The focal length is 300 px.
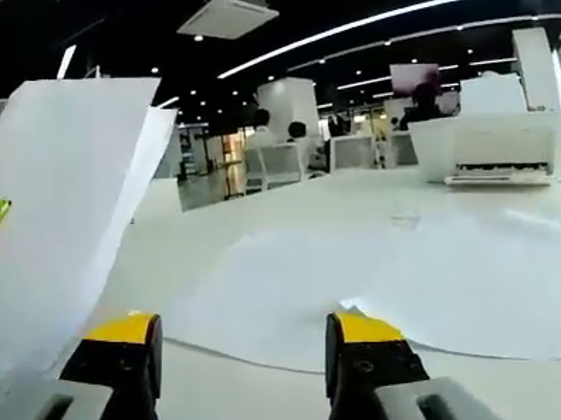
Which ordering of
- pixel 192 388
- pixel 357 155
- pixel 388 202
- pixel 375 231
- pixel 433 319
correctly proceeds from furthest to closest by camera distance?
1. pixel 357 155
2. pixel 388 202
3. pixel 375 231
4. pixel 433 319
5. pixel 192 388

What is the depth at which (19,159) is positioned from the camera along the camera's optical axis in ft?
0.622

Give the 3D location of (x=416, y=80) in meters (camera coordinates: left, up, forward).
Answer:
(-1.501, 1.331, 2.750)

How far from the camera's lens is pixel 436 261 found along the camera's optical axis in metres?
0.254

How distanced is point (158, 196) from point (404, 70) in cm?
270.7

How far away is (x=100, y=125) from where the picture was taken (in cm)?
20.5

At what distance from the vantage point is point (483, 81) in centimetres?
71.6

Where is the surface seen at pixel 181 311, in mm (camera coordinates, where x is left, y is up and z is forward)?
(76, -82, 219)

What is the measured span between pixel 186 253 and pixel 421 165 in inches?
22.45

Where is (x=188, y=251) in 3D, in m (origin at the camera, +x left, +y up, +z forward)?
(0.118, -0.056, 0.372)

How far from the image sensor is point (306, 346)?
0.168 metres

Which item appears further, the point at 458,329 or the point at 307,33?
the point at 307,33

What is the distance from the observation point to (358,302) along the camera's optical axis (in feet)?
0.695

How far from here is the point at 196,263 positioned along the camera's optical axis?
0.331 metres

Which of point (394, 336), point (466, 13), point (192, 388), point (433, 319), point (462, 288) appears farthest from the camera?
point (466, 13)

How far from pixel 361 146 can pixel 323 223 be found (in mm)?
2369

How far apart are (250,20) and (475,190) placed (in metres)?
3.435

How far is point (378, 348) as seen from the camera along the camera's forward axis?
79 mm

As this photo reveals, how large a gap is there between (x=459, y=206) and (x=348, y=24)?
14.287ft

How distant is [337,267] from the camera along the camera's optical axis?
28.2 centimetres

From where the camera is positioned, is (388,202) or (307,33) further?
(307,33)

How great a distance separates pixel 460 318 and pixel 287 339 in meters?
0.115

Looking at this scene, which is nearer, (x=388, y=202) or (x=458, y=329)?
(x=458, y=329)
